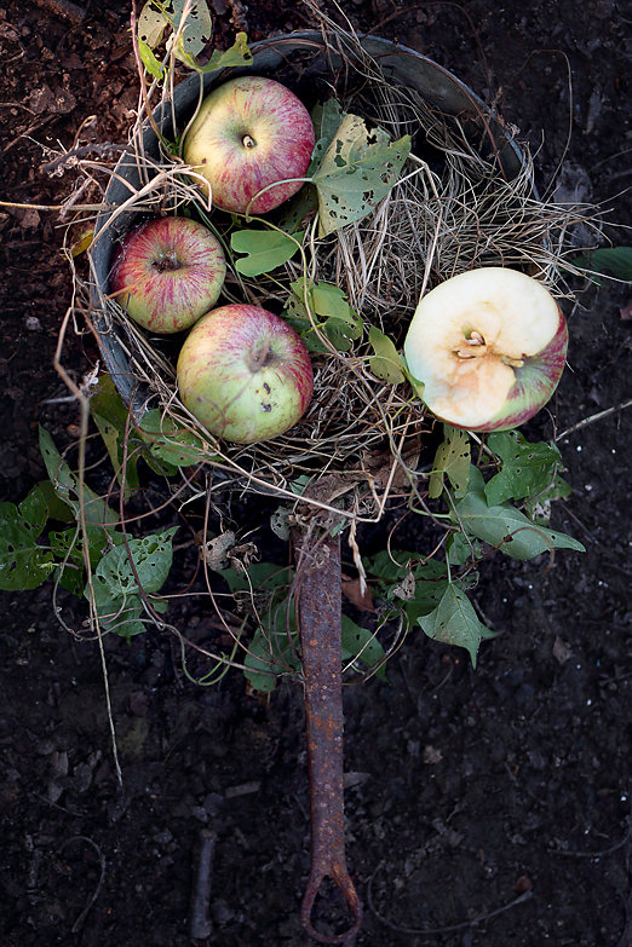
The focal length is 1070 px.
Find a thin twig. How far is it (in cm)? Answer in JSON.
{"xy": [449, 925], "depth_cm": 52.0}
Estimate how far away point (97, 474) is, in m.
0.49
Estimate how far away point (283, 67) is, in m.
0.44
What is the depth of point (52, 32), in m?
0.47
